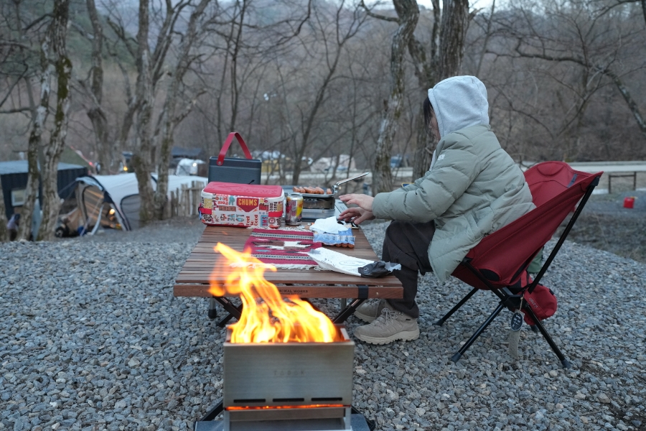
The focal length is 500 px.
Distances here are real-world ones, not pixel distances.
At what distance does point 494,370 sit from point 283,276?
141 cm

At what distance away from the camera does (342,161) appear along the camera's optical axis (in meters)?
17.8

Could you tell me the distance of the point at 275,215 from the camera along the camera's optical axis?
9.40 feet

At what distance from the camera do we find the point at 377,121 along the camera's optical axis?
1667 cm

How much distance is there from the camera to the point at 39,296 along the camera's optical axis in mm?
3586

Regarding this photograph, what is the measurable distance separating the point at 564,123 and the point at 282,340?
1047 cm

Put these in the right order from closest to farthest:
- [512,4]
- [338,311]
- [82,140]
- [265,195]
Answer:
[265,195] → [338,311] → [512,4] → [82,140]

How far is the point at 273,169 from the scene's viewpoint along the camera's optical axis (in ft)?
55.8

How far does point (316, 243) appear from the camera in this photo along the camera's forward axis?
2.54 meters

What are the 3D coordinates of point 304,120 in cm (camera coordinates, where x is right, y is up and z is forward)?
(-59, 307, 1631)

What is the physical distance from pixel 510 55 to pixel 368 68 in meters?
6.43

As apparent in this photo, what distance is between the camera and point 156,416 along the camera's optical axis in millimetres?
2160

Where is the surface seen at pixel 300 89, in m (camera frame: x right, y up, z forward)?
(-0.74, 4.15, 16.62)

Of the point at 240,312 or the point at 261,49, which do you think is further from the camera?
the point at 261,49

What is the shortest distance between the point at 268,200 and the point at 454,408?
4.67 feet

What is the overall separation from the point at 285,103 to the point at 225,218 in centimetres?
1388

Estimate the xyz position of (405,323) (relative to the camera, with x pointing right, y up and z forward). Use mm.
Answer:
(473, -622, 2908)

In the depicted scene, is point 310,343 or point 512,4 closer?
point 310,343

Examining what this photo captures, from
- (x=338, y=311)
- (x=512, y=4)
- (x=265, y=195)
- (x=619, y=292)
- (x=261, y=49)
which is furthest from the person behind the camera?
(x=261, y=49)

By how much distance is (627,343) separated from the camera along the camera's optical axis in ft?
10.4

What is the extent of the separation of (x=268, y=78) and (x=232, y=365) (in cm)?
1621

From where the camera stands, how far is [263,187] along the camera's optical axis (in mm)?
3082

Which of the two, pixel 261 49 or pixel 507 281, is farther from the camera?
pixel 261 49
